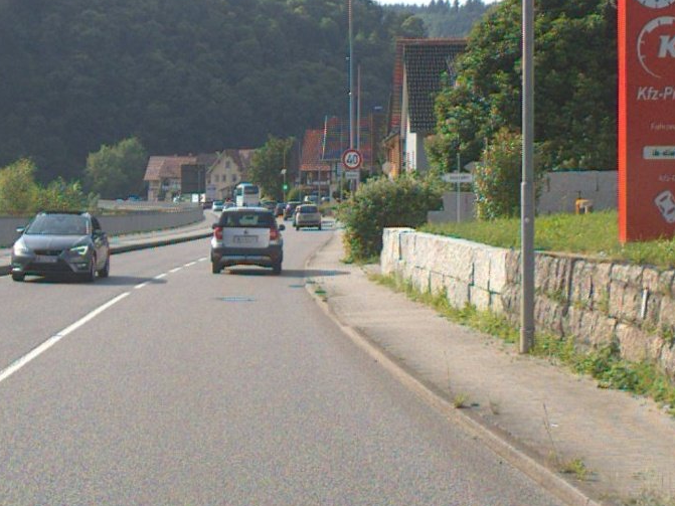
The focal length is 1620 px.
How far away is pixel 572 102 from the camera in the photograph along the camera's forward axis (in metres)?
46.5

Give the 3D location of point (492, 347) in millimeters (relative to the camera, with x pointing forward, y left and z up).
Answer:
(17353, -1619, -947)

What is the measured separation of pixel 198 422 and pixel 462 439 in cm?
196

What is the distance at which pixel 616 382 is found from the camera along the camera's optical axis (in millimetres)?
13611

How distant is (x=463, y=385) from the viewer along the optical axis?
14.0 meters

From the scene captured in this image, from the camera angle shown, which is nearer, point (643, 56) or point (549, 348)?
point (549, 348)

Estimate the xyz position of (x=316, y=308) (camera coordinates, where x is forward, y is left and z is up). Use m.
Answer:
(26.81, 0.36, -0.87)

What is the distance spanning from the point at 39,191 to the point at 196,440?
52572mm

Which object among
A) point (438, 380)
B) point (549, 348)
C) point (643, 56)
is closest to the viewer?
point (438, 380)

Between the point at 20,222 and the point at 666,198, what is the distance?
40601 mm

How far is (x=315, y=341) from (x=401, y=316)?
13.7ft

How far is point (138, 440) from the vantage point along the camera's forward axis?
11.1m

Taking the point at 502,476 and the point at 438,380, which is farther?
the point at 438,380

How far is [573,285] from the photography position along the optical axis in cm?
1658

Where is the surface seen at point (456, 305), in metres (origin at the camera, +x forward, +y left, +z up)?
(24.50, -1.75, -0.74)

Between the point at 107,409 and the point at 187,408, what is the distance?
0.66 meters

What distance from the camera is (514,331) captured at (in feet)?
60.6

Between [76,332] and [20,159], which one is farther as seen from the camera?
[20,159]

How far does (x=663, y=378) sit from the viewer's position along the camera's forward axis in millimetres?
12769

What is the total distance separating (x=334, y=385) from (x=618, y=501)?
21.9ft

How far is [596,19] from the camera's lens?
4668 cm

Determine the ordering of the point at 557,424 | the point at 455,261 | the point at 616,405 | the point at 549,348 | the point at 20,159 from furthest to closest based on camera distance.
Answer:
the point at 20,159
the point at 455,261
the point at 549,348
the point at 616,405
the point at 557,424

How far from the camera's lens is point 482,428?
11.7 meters
